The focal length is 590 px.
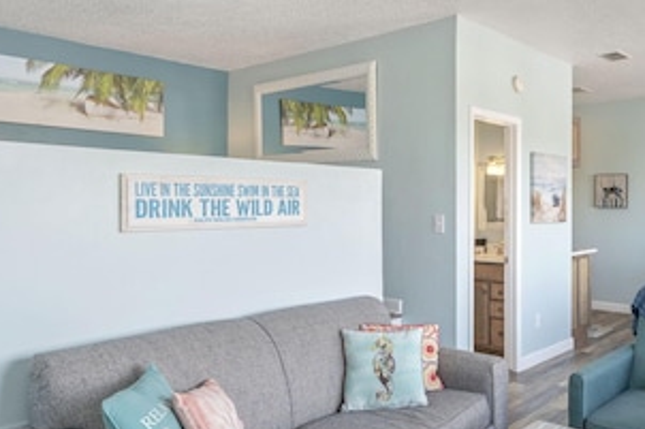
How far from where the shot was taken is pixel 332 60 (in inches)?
202

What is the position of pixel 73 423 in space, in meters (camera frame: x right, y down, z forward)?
(-0.80, 0.70, 2.17)

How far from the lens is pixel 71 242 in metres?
2.49

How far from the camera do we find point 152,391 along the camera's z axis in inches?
82.9

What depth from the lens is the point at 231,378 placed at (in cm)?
245

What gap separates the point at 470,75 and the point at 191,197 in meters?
2.36

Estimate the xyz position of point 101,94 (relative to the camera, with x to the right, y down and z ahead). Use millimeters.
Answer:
(-1810, -1020, 5639)

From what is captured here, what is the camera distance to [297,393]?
2.59 m

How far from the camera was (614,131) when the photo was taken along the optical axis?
22.5 feet

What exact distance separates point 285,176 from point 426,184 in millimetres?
1491

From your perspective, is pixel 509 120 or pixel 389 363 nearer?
pixel 389 363

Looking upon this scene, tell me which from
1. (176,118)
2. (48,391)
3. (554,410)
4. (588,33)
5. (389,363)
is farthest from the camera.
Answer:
(176,118)

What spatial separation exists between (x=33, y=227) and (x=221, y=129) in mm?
4119

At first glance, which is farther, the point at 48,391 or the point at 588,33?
the point at 588,33

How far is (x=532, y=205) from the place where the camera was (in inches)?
188

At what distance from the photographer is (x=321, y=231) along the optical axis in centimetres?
332

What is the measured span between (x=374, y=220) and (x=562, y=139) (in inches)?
103

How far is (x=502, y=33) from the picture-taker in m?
4.45

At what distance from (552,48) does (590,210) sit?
315cm

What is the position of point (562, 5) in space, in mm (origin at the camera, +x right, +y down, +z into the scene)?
(1610, -1399, 3739)

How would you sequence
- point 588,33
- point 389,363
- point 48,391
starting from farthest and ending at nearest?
point 588,33, point 389,363, point 48,391

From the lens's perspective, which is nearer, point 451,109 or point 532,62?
point 451,109

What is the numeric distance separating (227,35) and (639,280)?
535 cm
